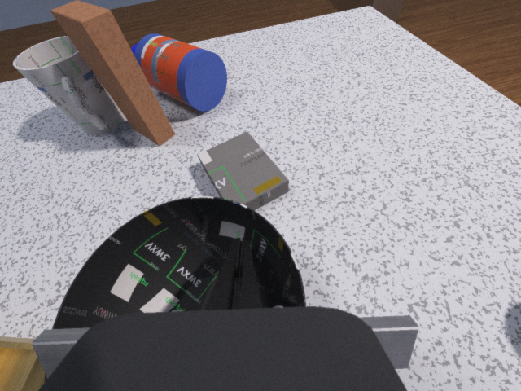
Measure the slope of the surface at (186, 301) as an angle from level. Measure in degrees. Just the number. 0
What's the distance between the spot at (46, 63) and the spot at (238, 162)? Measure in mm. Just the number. 269
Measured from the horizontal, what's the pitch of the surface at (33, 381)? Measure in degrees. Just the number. 90
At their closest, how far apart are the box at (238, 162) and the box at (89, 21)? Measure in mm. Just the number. 70
